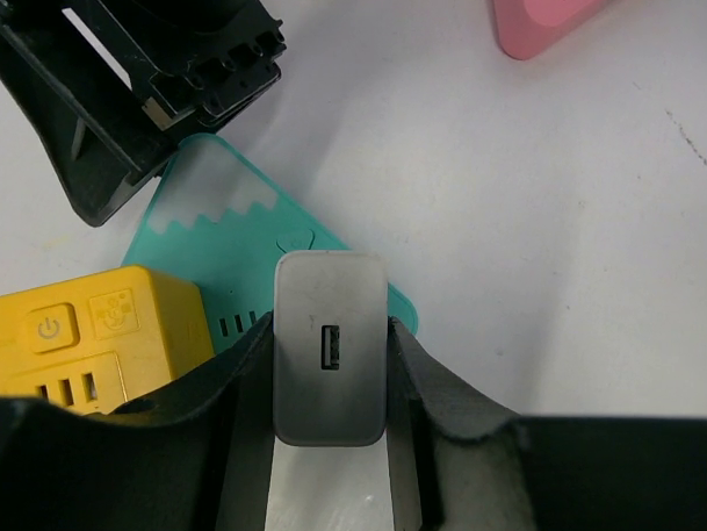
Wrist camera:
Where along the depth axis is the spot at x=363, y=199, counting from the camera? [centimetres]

Around 25.1 centimetres.

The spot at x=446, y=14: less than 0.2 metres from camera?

Nope.

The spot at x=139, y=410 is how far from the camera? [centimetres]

Around 7.2 centimetres.

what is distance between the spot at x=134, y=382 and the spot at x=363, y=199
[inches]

Around 6.2 inches.

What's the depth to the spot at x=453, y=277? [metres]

Around 0.237 metres.

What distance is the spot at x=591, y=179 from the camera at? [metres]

Around 0.261 metres.

